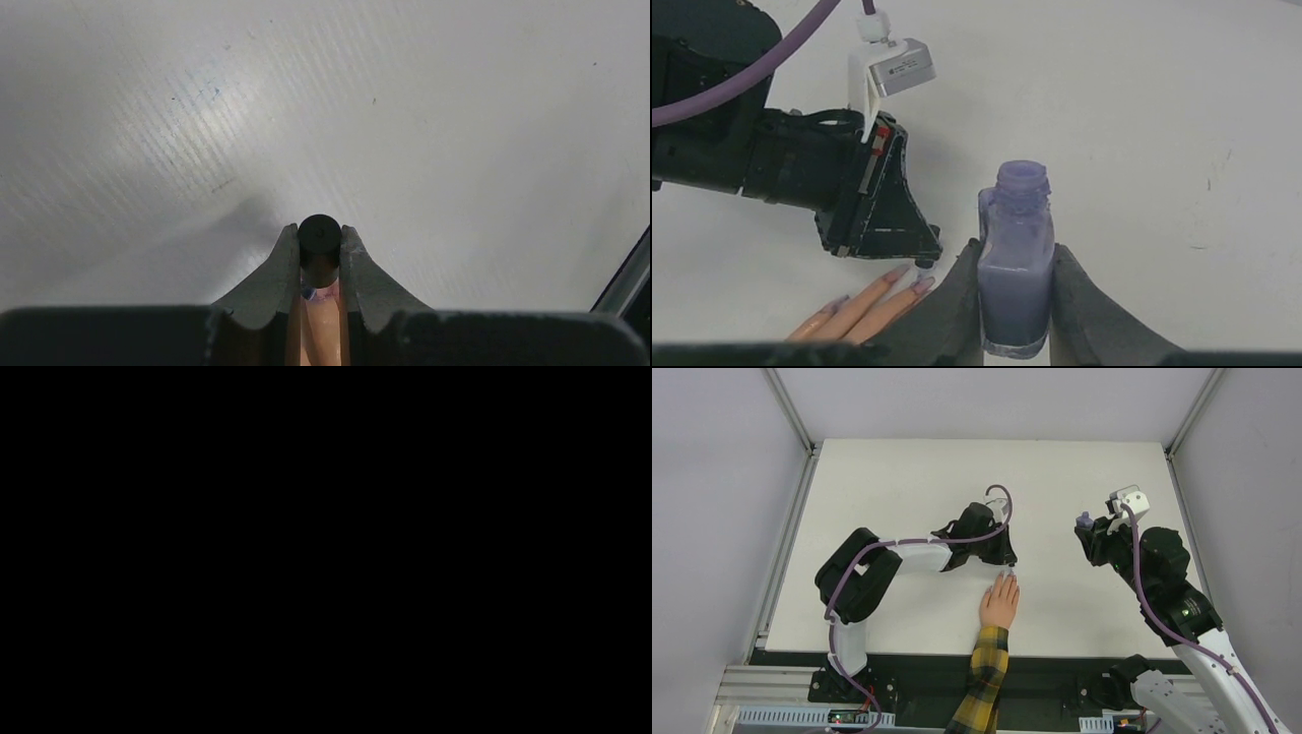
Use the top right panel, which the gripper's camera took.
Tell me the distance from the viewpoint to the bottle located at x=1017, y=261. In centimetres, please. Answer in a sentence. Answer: In this image, the depth of the bottle located at x=1017, y=261 is roughly 11.8 centimetres.
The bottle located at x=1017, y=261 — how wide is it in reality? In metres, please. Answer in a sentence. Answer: For the bottle located at x=1017, y=261, the width is 0.018 metres.
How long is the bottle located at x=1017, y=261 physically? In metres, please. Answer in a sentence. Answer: In the real world, the longest dimension of the bottle located at x=1017, y=261 is about 0.052 metres.
